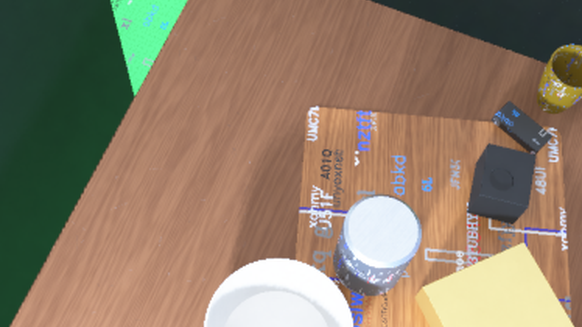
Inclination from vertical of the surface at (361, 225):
90 degrees
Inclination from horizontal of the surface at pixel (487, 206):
90 degrees
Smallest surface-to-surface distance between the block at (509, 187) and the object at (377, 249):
8.8 cm
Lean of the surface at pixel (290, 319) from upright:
90 degrees
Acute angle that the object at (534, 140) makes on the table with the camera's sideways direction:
45 degrees
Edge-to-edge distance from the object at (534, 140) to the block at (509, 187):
2.7 cm
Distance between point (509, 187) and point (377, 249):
18.5 cm
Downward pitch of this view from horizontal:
66 degrees
